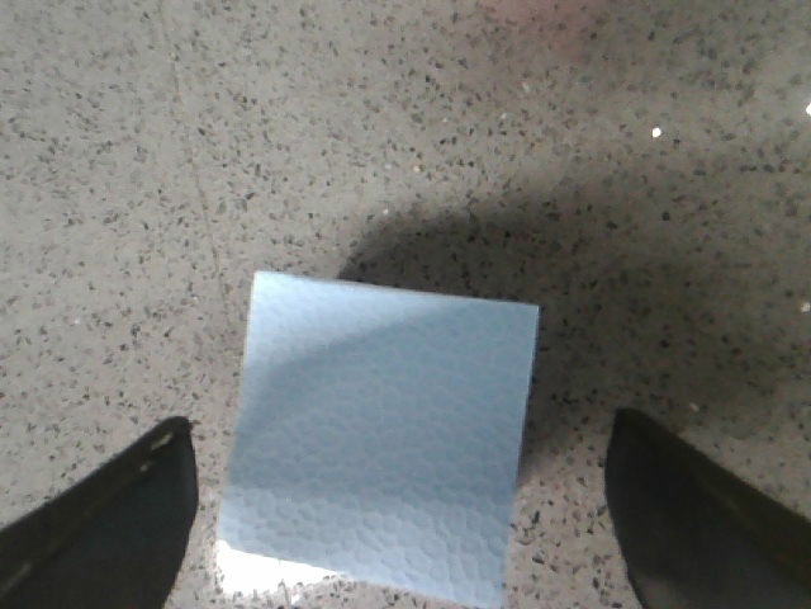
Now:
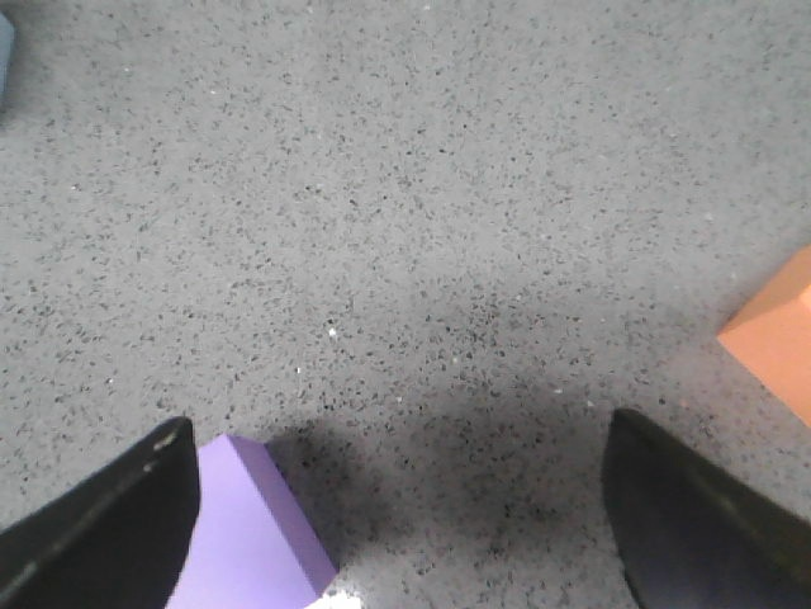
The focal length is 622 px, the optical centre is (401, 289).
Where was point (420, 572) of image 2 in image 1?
out of view
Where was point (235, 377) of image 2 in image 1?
out of view
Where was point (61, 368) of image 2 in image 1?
out of view
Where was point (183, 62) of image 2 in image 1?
[45, 442]
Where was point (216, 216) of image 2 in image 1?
out of view
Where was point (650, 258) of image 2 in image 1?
out of view
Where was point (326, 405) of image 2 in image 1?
out of view
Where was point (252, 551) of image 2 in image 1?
out of view
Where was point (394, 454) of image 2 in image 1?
out of view
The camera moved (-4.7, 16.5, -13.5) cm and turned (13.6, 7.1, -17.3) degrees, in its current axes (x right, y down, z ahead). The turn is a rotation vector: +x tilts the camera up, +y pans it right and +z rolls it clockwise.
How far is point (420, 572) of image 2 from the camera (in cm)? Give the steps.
In image 1: out of view, so can't triangulate
Depth ≈ 24.4 cm
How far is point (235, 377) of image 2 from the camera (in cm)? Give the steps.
In image 1: out of view, so can't triangulate
Depth ≈ 26.5 cm
